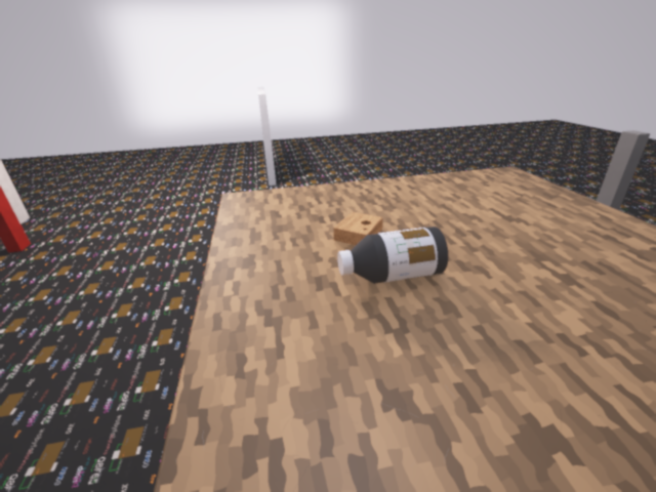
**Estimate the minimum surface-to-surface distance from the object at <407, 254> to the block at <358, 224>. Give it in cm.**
5

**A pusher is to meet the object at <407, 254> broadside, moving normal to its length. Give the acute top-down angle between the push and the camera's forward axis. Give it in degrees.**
12

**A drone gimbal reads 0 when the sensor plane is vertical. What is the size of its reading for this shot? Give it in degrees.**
29

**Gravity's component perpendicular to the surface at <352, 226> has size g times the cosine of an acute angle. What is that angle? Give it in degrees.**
1

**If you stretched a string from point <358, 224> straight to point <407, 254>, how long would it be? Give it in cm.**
15

